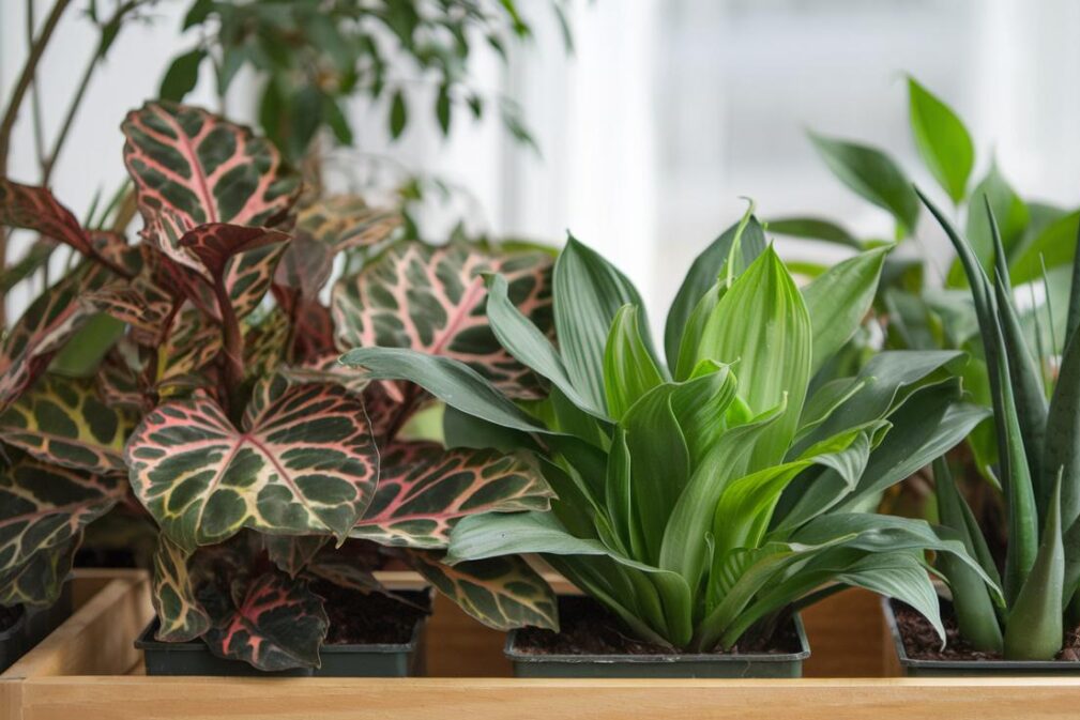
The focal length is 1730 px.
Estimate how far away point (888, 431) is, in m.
0.653
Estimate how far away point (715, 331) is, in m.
0.628
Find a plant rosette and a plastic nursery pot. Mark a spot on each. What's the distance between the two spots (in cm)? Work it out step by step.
Plant rosette: at (702, 444), depth ~ 62.3 cm
Plastic nursery pot: at (653, 662), depth ~ 61.8 cm
Gap across the image ~ 8.0 cm
Depth gap = 62.3 - 61.8 = 0.5 cm
Distance = sqrt(gap across the image**2 + depth gap**2) = sqrt(8.0**2 + 0.5**2) = 8.0 cm
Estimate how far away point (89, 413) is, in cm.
66.6
